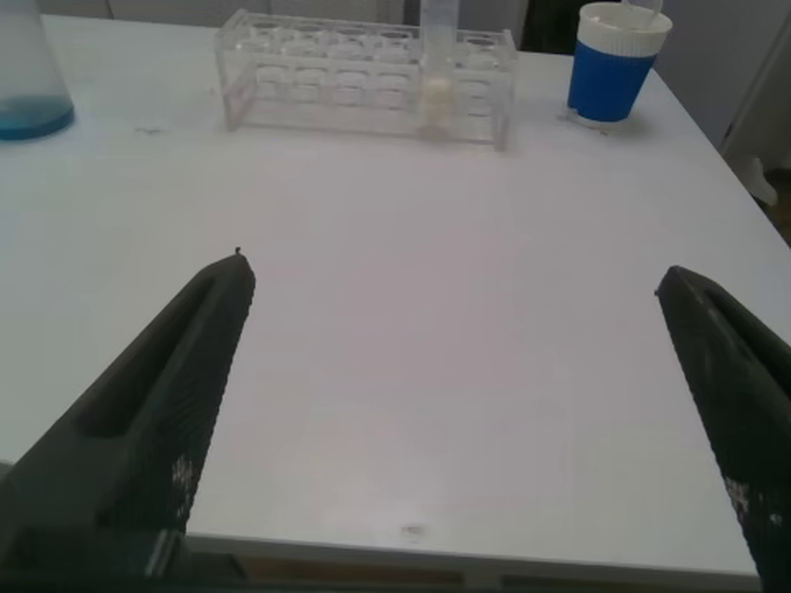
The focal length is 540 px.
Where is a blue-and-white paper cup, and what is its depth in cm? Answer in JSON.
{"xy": [622, 33], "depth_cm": 43.2}
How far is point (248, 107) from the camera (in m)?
0.460
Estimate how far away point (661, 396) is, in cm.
27.7
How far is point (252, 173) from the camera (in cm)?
40.6
